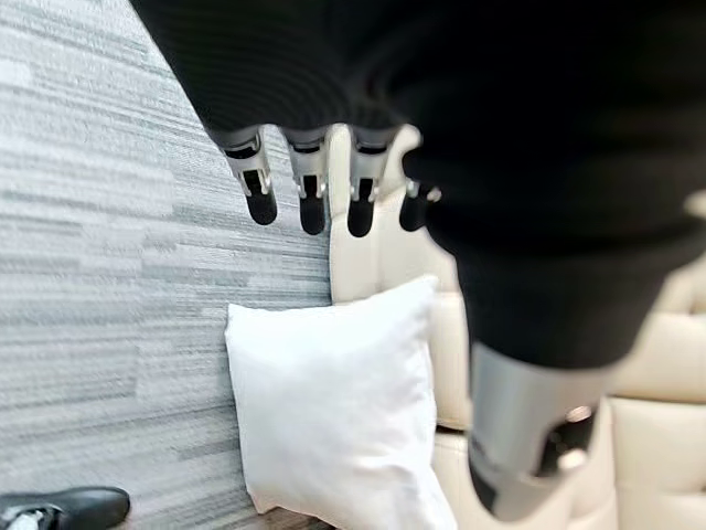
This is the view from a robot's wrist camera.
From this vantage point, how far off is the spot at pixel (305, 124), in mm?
87 mm.
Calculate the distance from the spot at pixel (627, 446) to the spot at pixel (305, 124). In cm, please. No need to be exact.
112 cm.
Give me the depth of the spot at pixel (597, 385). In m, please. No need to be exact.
0.06 m.
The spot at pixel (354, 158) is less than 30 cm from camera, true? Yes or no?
Yes.
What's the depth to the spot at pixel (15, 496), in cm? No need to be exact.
50 cm.
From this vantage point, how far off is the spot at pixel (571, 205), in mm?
51 mm.
